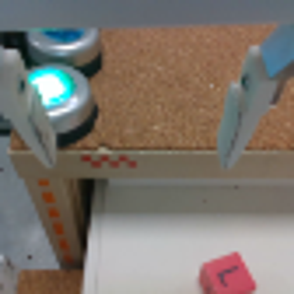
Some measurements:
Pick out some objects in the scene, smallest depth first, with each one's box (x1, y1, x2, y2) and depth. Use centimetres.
- silver round push light: [28, 63, 98, 147], 29.7 cm
- silver round push light: [28, 28, 102, 77], 33.6 cm
- red letter block: [200, 252, 256, 294], 34.0 cm

